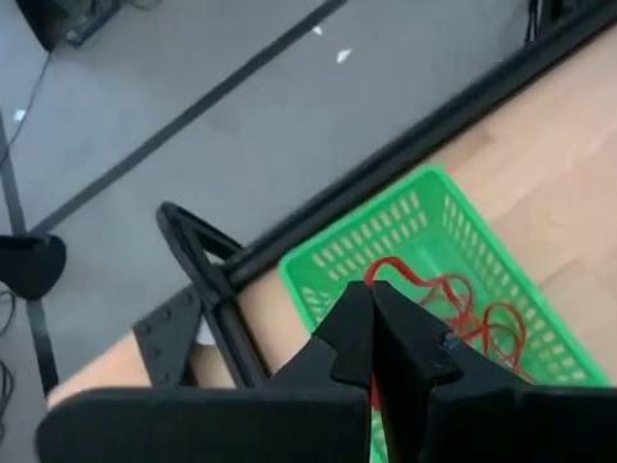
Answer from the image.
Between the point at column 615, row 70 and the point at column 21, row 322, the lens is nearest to the point at column 615, row 70.
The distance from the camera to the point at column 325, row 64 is 1.4m.
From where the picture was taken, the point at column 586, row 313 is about 0.2m away.
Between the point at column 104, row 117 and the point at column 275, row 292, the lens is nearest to the point at column 275, row 292.
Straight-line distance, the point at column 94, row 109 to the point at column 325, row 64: 1.1m.
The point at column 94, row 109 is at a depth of 1.8m.
